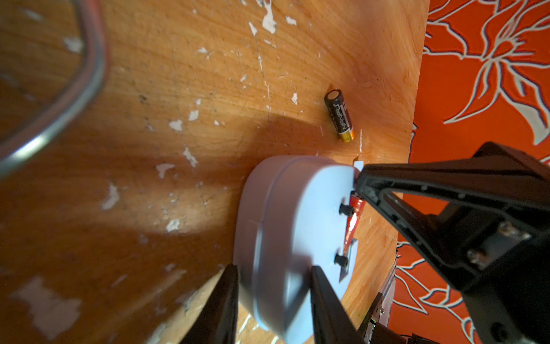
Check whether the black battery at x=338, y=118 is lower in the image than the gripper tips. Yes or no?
No.
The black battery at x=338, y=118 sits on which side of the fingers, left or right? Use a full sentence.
With respect to the fingers, the black battery at x=338, y=118 is located on the right.
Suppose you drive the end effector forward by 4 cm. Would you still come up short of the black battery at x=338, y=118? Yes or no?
Yes.
